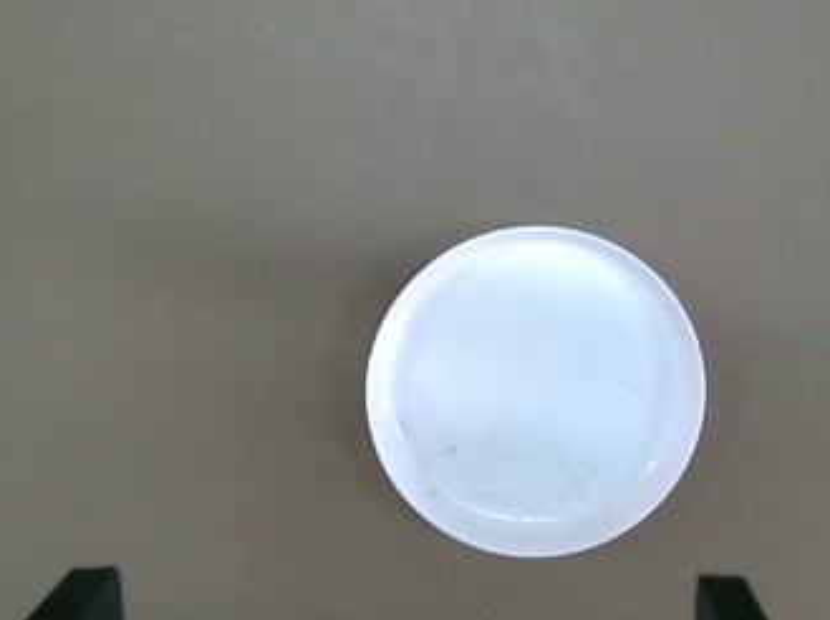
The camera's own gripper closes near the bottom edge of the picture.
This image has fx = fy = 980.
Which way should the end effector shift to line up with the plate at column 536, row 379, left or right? right
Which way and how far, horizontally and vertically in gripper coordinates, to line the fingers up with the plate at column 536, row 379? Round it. right 4 centimeters; down 6 centimeters
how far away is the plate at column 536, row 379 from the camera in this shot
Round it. around 54 centimeters
